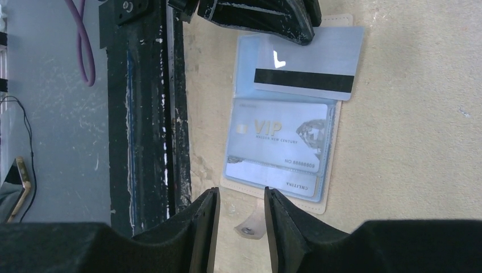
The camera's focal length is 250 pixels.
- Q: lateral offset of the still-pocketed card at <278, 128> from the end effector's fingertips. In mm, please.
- Approximately 30 millimeters to the right.
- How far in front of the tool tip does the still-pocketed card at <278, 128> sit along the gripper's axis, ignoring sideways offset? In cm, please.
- 6.9 centimeters along the approach axis.
